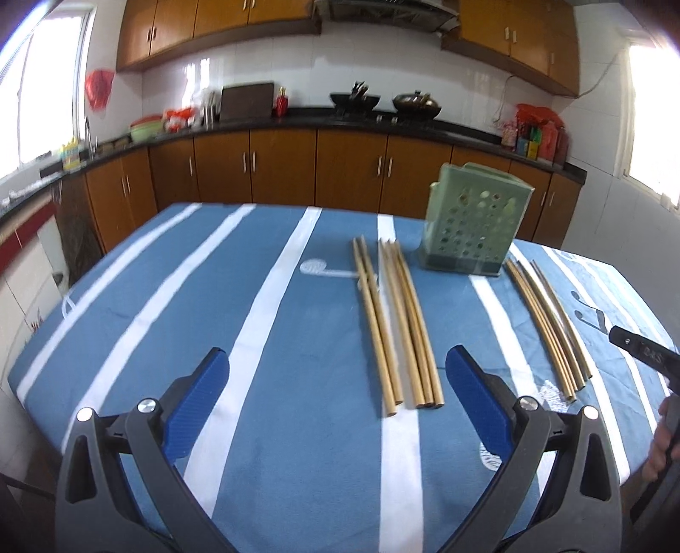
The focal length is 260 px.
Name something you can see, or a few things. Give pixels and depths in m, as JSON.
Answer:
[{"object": "table", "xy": [140, 340], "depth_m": 0.204}]

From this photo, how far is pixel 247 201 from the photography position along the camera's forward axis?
1487 mm

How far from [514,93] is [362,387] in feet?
8.001

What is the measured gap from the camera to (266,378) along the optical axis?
196 millimetres

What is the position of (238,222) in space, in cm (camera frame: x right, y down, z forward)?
(-17.6, -9.7, 42.6)

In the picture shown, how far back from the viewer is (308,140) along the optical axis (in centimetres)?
127.3

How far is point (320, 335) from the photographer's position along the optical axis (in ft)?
0.784

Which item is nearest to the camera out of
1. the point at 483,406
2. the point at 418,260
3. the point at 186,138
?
the point at 483,406

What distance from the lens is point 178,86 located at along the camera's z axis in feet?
4.720

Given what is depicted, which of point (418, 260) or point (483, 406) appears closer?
point (483, 406)

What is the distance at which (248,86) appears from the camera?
1463 mm

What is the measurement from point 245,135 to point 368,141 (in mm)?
686

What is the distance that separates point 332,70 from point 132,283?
6.306ft

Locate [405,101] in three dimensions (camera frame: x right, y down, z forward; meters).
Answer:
(0.407, -1.081, 1.296)

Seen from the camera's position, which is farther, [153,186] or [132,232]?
[153,186]

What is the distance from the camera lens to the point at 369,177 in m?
1.389

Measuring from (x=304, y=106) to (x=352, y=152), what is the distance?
2.387 feet

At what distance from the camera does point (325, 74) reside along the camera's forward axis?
1466 millimetres
